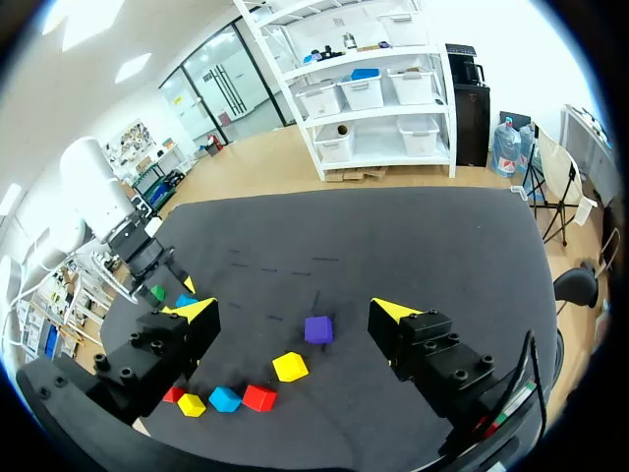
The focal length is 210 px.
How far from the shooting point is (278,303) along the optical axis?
0.319m

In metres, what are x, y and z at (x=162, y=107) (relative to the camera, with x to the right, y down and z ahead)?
(-3.017, -2.646, 3.179)

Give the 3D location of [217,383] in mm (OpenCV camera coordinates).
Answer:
(-135, 249, 245)

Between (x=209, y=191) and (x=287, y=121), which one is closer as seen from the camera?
(x=209, y=191)

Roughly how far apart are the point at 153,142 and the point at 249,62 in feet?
8.297

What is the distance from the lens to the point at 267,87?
2803 mm

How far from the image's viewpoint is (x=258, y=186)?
225.2cm

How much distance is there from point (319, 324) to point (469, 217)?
302 millimetres

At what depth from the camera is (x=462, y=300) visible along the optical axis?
0.202m

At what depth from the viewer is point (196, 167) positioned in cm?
427.3

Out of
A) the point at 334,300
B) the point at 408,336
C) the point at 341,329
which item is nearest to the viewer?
the point at 408,336

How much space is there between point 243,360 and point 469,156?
187.2cm

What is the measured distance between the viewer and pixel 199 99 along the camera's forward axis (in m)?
3.181

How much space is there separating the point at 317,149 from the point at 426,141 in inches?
36.06

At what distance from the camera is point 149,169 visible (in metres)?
3.240

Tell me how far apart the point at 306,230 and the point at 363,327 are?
0.221 m

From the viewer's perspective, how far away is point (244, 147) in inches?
143.23

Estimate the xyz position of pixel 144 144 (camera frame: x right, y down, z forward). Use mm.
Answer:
(-3224, -1758, 3108)

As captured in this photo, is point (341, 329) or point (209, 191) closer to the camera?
point (341, 329)

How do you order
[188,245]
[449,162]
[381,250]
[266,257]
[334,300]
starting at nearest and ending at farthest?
[334,300] < [381,250] < [266,257] < [188,245] < [449,162]

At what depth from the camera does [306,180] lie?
1.956 meters

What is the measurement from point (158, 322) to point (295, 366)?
20.1 cm

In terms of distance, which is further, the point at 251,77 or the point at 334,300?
the point at 251,77
